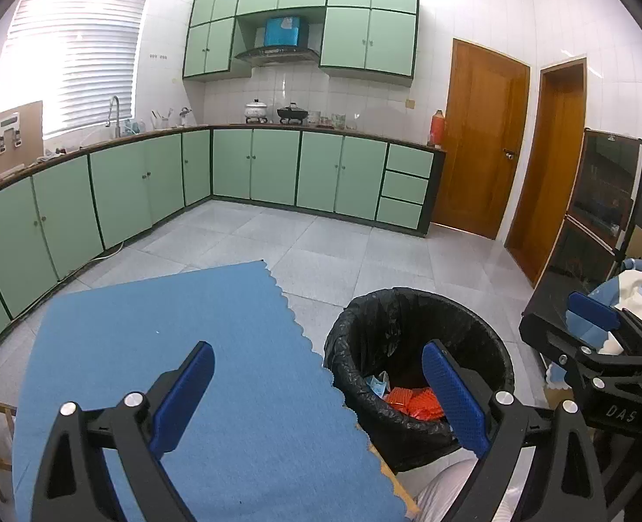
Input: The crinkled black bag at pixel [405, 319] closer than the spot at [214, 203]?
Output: yep
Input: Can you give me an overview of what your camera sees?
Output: I see a kitchen with green cabinets along the walls, pale floor tiles and two brown doors. In front of me are a table with a blue scalloped cover and a bin lined with a black bag, with some red and blue items inside. Black gripper arms with blue pads reach in from the bottom and right edges.
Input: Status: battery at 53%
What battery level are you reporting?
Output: 53%
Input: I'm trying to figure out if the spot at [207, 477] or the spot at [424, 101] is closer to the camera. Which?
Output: the spot at [207, 477]
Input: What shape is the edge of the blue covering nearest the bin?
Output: It has a wavy, scalloped edge.
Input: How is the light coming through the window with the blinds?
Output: Very bright, nearly washed out.
